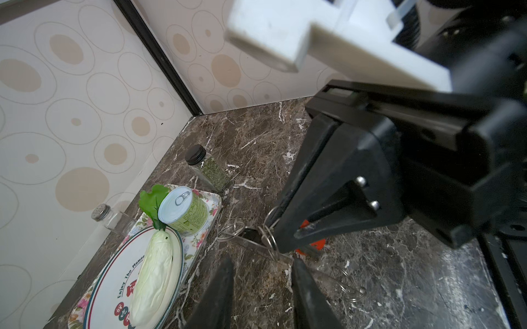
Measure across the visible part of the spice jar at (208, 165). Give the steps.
Physical size ≈ 4.8 cm
Endpoints: (198, 176), (215, 160)
Size in the image = √((215 − 198)² + (176 − 160)²) = 23 px
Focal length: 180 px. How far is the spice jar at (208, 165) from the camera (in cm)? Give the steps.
Depth = focal length × physical size ÷ size in the image = 180 × 4.8 ÷ 23 = 37.6 cm
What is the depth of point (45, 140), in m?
0.409
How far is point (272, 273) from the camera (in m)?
0.280
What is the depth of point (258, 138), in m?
0.491
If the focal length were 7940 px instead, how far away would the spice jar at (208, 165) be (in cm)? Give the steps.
Depth = focal length × physical size ÷ size in the image = 7940 × 4.8 ÷ 23 = 1657.0 cm
